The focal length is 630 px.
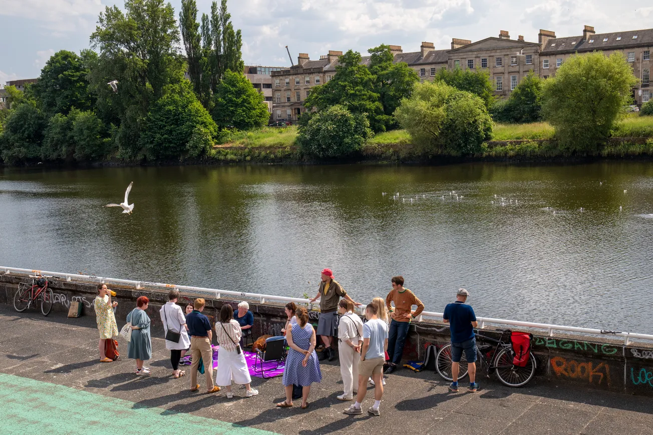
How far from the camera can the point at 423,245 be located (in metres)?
33.3

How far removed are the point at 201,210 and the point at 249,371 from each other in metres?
38.2

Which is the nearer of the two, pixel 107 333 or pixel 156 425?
pixel 156 425

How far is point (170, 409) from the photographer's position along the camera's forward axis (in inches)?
407

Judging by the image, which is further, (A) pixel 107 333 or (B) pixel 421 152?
(B) pixel 421 152

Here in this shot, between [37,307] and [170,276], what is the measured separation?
482 inches

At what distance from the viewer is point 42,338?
14.5 metres

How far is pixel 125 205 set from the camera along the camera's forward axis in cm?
3531

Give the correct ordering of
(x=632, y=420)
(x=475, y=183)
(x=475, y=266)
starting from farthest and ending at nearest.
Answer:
(x=475, y=183) > (x=475, y=266) > (x=632, y=420)

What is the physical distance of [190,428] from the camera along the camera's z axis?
9508 millimetres

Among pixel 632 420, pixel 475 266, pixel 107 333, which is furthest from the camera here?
pixel 475 266

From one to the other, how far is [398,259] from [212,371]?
19970 millimetres

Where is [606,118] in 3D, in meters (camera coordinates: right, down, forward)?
(29.46, -10.43, 66.38)

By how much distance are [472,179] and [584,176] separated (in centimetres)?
969

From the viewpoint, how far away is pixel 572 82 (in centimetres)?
6631

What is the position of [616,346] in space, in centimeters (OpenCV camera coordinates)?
(459, 205, 999)

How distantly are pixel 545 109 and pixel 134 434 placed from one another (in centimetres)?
6723

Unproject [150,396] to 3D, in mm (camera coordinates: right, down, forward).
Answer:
(-3041, 3098, 10938)

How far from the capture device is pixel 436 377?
1130 centimetres

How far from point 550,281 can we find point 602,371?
16207mm

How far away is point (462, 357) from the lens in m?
11.2

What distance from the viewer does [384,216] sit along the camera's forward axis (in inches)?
1667

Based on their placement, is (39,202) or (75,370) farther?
(39,202)
